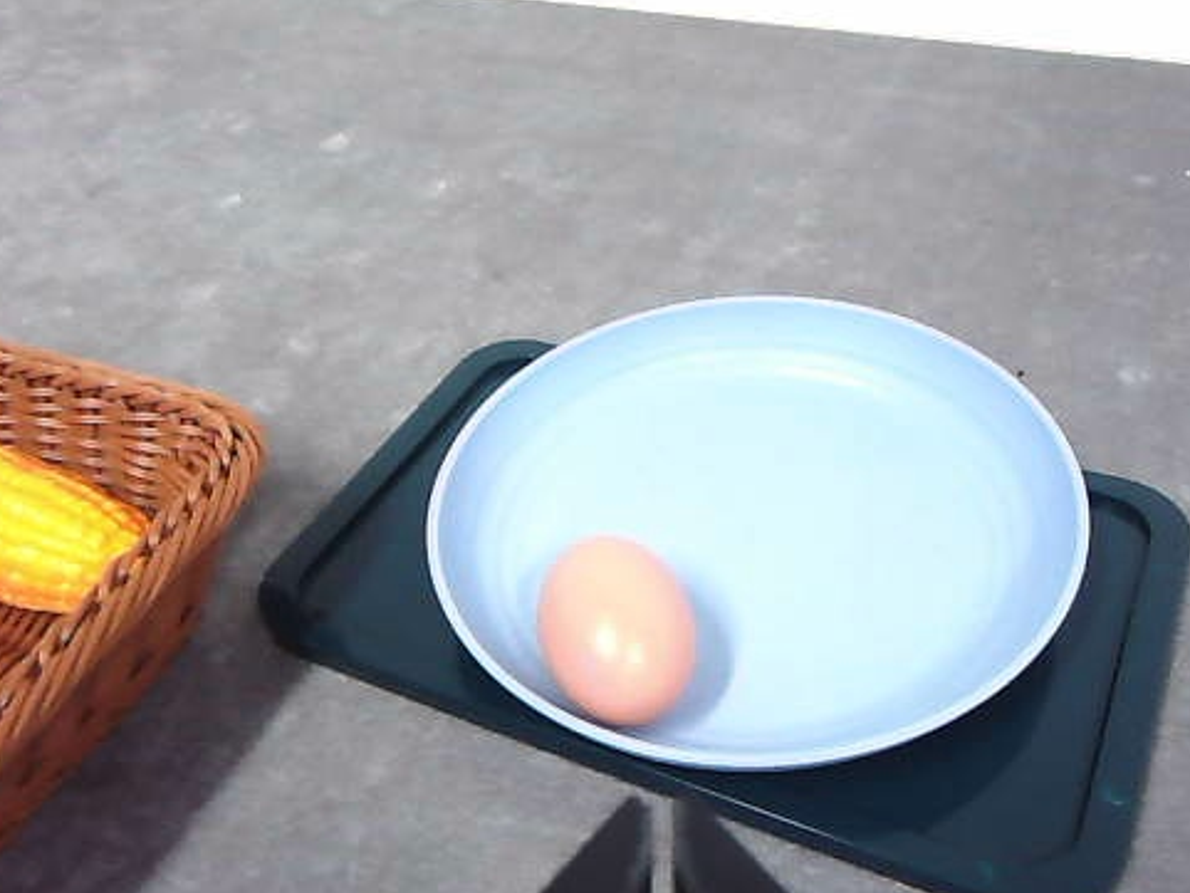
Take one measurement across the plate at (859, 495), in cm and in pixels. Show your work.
True size: about 19.3 cm
Edges: (426, 533), (1087, 533)
Apparent size = 1087 - 426 = 661 px
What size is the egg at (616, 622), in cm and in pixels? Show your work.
True size: about 5.2 cm
Edges: (616, 538), (616, 723)
Apparent size = 723 - 538 = 185 px
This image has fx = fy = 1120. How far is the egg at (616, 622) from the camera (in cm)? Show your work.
Depth = focal length * true size / apparent size = 1120 * 5.2 / 185 = 31.5 cm
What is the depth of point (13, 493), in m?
0.325
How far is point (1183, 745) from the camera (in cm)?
30.7
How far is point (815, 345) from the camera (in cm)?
39.9
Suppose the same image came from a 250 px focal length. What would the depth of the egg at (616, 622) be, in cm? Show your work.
Depth = focal length * true size / apparent size = 250 * 5.2 / 185 = 7.0 cm
